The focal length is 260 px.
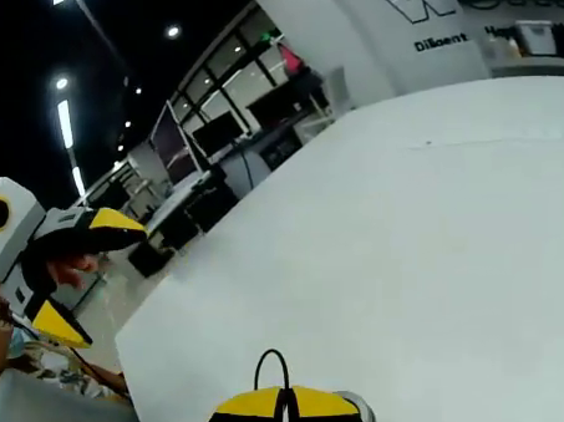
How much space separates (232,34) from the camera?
3191 millimetres

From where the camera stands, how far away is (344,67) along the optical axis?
1862 mm

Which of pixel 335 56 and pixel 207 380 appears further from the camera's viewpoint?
pixel 335 56

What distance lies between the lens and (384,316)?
18.5 centimetres

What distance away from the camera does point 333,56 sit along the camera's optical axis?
1866 millimetres

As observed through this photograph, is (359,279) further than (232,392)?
Yes

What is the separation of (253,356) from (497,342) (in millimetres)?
208

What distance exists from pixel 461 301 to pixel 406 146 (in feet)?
1.209

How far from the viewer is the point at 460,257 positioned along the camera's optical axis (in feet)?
0.617

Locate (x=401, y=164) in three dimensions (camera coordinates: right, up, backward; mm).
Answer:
(192, 81, -395)

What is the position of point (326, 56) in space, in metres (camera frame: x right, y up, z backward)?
(0.355, 1.300, -1.902)

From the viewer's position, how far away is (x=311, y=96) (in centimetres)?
229.6

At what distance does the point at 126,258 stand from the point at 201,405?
374.8 cm

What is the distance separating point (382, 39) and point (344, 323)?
2159 mm

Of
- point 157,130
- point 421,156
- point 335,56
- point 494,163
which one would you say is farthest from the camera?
point 335,56

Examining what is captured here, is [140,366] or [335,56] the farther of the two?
[335,56]

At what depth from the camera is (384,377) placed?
0.140m

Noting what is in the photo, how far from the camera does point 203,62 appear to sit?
12.225ft

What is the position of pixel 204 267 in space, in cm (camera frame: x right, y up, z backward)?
(-14.4, -10.1, -46.6)

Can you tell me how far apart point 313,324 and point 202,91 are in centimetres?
471.2

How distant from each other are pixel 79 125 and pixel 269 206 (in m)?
4.147

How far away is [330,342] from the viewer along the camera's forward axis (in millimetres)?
191

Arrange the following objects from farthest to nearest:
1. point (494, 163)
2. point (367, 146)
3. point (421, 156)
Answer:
point (367, 146) > point (421, 156) > point (494, 163)
